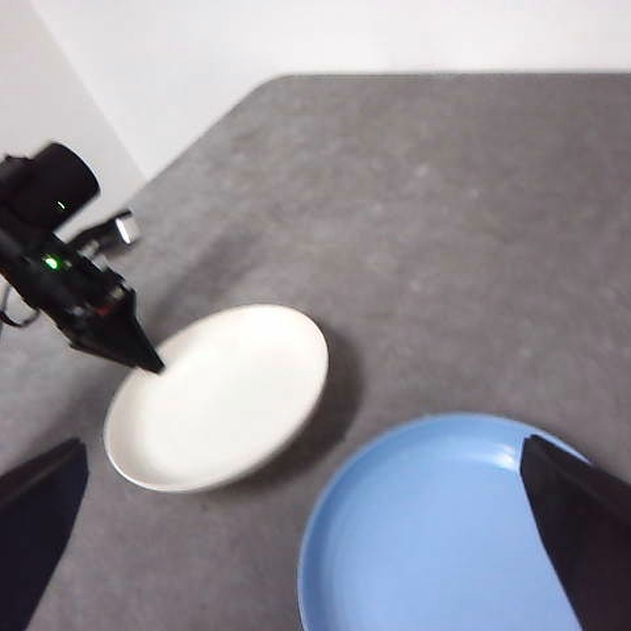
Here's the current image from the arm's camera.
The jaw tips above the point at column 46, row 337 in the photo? No.
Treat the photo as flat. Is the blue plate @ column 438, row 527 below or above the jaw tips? Below.
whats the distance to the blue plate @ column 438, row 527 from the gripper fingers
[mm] 298 millimetres.
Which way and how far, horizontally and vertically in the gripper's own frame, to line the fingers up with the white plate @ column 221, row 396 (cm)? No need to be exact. Left by 7 centimetres, then down by 19 centimetres.
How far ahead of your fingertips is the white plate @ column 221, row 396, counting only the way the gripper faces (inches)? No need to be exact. 14 inches.
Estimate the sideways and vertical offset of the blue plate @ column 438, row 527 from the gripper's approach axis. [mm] Right by 87 millimetres, then down by 198 millimetres.
